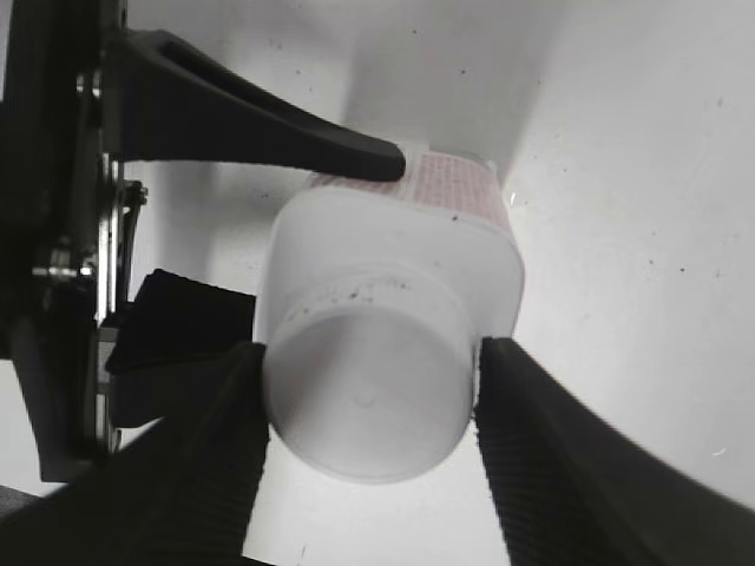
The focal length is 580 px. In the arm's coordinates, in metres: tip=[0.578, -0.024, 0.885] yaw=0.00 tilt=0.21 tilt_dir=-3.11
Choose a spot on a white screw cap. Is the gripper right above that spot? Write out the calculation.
White screw cap: at (368, 395)
Where the gripper would land: (374, 383)
Gap right in the image: about 0.002 m
Gap up in the image: about 0.010 m (measured parallel to the ground, though from here the point appears below the landing spot)
Image right, in the arm's axes = (cos(yaw), sin(yaw)) = (cos(0.00), sin(0.00)) = (1.000, 0.000)
Image up, in the arm's axes = (-sin(yaw), cos(yaw)) = (0.000, 1.000)
Move = gap right * image right + gap up * image up = 0.002 * (1.000, 0.000) + 0.010 * (0.000, 1.000) = (0.002, 0.010) m
Target = tip + move = (0.578, -0.024) + (0.002, 0.010) = (0.580, -0.014) m
Distance to move = sqrt(0.002^2 + 0.010^2) = 0.010 m
Lined up (within 0.02 m)? 0.010 < 0.02, so yes
